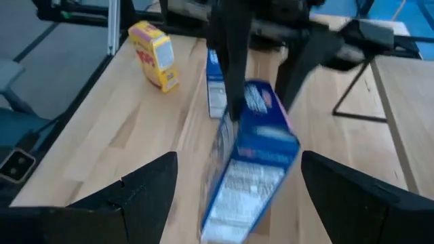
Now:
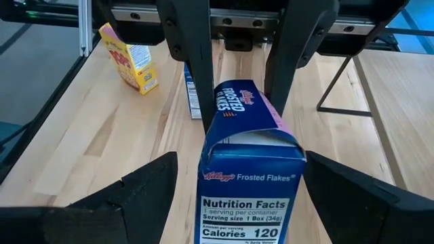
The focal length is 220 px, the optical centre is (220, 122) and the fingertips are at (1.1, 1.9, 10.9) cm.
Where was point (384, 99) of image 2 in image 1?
[400, 105]
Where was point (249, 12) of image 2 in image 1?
[275, 24]
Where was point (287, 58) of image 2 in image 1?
[301, 64]
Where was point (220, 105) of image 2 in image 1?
[247, 100]
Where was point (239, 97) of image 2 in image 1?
[261, 95]
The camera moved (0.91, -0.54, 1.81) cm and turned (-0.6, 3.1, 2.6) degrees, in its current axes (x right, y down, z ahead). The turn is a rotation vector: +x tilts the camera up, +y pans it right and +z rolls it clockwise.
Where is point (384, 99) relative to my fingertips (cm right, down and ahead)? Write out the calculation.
In image 1: (400, 105)
Lens distortion: small
Corrected for the turn = (400, 105) rotated by (0.6, -3.1, -2.6) degrees = (380, 96)
Disparity in x = 380 − 384 = -4 px, too small to triangulate
Depth by eye ≈ 26.7 cm
Right of the camera ≈ 20.1 cm
Down from the camera ≈ -2.7 cm
Offset = (right, down, depth) − fingertips = (20.1, -2.7, 26.7) − (1.1, 1.9, 10.9) = (19.0, -4.6, 15.8) cm
Between the fingers? no
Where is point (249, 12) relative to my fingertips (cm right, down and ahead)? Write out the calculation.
In image 1: (275, 24)
Lens distortion: small
Corrected for the turn = (275, 24) rotated by (0.6, -3.1, -2.6) degrees = (258, 20)
Disparity in x = 258 − 249 = 9 px, too small to triangulate
Depth by eye ≈ 13.9 cm
Right of the camera = (x − centre x) × depth ÷ focal length = (249 − 220) × 13.9 ÷ 220 = 1.8 cm
Down from the camera = (y − centre y) × depth ÷ focal length = (12 − 122) × 13.9 ÷ 220 = -7.0 cm
Offset = (right, down, depth) − fingertips = (1.8, -7.0, 13.9) − (1.1, 1.9, 10.9) = (0.7, -8.9, 3.0) cm
Between the fingers? no
